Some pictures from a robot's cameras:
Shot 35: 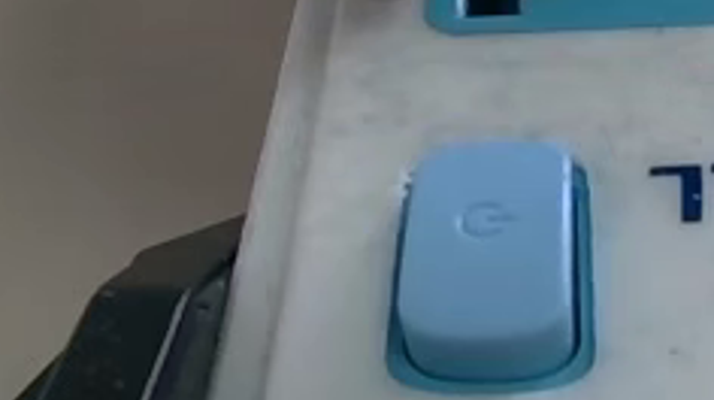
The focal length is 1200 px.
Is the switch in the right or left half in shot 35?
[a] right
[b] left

[a] right

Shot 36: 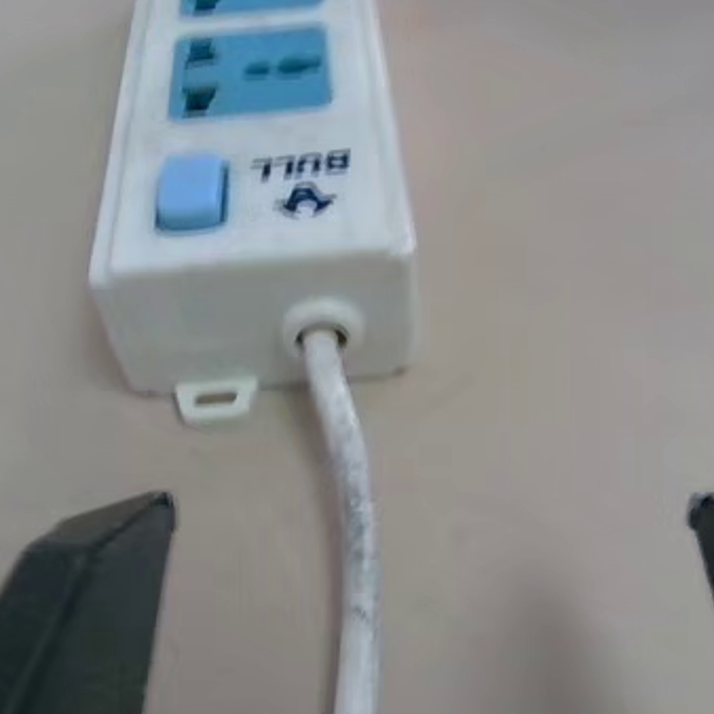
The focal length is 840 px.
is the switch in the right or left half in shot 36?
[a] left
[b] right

[a] left

